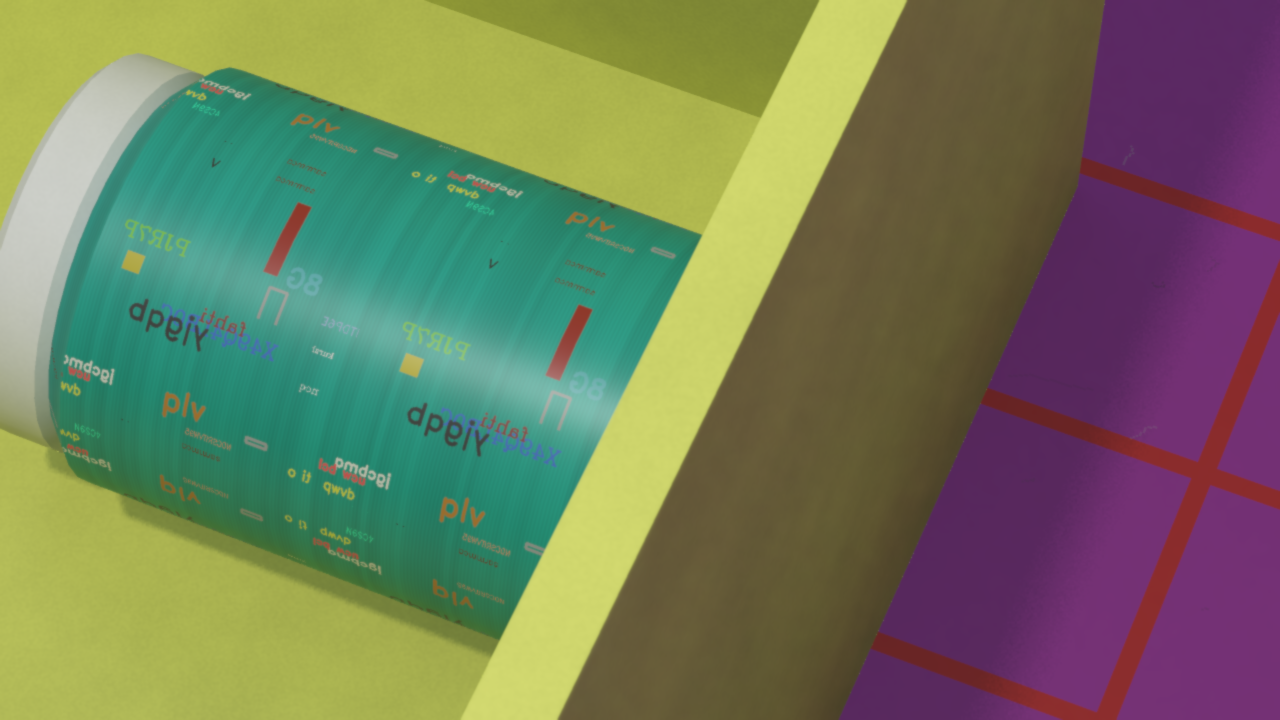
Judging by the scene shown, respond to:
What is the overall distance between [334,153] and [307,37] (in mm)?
114

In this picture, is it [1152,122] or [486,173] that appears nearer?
[486,173]

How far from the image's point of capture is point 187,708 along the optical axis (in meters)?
0.761

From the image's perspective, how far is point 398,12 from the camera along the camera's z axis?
841mm

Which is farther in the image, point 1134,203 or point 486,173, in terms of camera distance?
point 1134,203

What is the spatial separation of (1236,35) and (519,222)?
0.192 meters

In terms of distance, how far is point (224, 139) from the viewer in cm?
72.8

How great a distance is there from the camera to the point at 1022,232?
0.768m

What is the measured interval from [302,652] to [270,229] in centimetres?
9.2

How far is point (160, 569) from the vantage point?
776 mm

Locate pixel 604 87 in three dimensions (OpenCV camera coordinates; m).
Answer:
(-0.007, -0.056, 0.831)

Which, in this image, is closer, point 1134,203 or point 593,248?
point 593,248

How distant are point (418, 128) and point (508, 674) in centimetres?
31.7

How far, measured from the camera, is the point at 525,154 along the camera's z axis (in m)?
0.822

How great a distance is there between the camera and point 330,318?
0.711 metres

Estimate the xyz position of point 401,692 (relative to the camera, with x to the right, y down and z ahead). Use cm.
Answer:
(-4.5, 6.2, 76.2)

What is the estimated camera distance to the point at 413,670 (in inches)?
30.08

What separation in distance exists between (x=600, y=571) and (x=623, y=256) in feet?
0.631

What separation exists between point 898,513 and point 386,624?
0.333ft

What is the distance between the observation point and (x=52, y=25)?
840 millimetres

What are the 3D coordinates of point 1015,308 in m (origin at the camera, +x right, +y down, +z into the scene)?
(0.074, -0.010, 0.796)
